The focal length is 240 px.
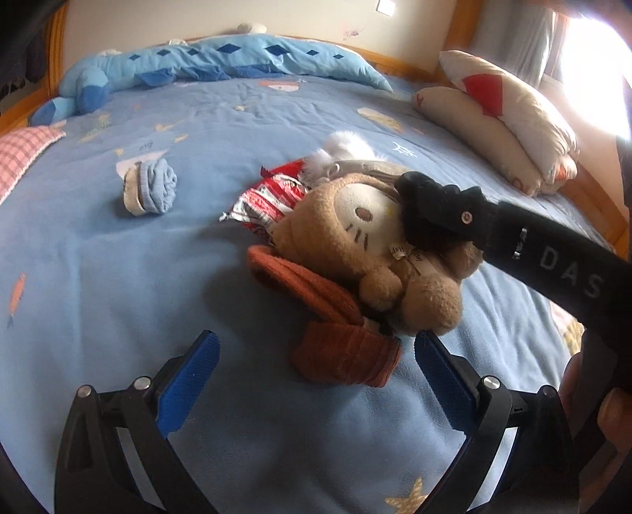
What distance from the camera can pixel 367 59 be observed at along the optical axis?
2.758ft

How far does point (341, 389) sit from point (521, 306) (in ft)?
0.725

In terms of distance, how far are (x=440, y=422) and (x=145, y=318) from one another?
198 mm

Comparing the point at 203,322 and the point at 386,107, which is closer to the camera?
the point at 203,322

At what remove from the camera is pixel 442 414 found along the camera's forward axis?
120 millimetres

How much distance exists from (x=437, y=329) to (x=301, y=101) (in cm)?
57.9

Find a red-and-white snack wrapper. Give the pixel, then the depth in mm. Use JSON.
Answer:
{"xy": [273, 198], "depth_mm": 178}

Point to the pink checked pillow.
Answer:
[24,154]

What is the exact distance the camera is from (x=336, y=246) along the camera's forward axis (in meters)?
0.121

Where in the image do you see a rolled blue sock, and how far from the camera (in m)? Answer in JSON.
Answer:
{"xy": [152, 190], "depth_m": 0.164}

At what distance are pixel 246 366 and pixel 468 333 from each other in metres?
0.161

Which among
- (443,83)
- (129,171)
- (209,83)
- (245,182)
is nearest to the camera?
(129,171)

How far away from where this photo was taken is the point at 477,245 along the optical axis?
0.104m

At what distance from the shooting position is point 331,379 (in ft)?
0.353

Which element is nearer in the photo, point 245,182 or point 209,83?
point 245,182

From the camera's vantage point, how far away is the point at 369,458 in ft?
0.324

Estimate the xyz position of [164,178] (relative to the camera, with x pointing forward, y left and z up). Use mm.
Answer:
(179, 138, 78)

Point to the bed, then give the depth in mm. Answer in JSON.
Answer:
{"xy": [119, 277], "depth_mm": 135}

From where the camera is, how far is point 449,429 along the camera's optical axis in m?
0.114

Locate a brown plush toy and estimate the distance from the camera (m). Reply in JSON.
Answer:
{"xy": [371, 237], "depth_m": 0.125}

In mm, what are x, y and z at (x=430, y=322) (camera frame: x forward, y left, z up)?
(104, -54, -27)

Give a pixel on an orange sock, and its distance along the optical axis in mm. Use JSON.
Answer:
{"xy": [340, 352], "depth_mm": 103}

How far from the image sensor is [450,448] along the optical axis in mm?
106
